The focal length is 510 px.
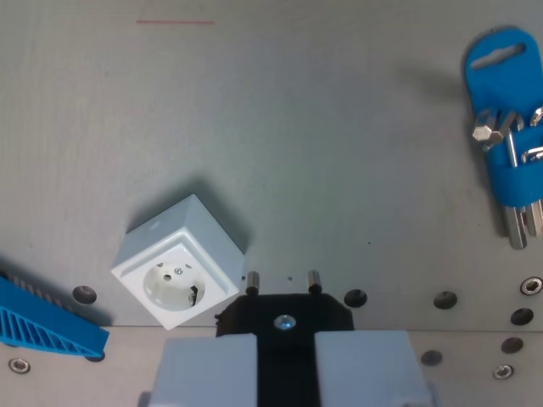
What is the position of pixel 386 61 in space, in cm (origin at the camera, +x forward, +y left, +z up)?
(31.7, -6.9, 9.4)

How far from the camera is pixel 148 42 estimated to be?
311mm

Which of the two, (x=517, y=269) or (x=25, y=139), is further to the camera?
(x=517, y=269)

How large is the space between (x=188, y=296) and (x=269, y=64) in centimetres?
15.9

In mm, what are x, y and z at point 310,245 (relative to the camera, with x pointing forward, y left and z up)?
(380, -28, -22)

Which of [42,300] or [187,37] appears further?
[42,300]

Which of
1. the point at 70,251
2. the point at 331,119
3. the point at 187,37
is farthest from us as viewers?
the point at 70,251

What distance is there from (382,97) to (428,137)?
0.141ft

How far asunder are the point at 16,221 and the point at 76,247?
0.044 meters

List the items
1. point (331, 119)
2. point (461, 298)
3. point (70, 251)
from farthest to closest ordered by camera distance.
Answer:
point (461, 298)
point (70, 251)
point (331, 119)

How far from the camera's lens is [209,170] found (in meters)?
0.350

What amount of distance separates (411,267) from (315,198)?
94 mm

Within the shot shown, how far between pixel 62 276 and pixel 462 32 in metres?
0.322

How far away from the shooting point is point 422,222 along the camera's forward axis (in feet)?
1.218

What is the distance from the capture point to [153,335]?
41.9cm

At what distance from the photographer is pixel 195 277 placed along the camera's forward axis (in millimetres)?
352

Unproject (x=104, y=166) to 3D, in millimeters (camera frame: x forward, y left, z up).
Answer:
(348, 112, 33)

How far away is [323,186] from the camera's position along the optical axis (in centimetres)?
35.6

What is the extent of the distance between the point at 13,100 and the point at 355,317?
0.289 m

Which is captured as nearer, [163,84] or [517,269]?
[163,84]

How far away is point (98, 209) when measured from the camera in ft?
1.192

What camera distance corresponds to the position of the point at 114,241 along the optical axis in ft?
1.234

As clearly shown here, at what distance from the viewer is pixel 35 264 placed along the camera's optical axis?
0.386 metres
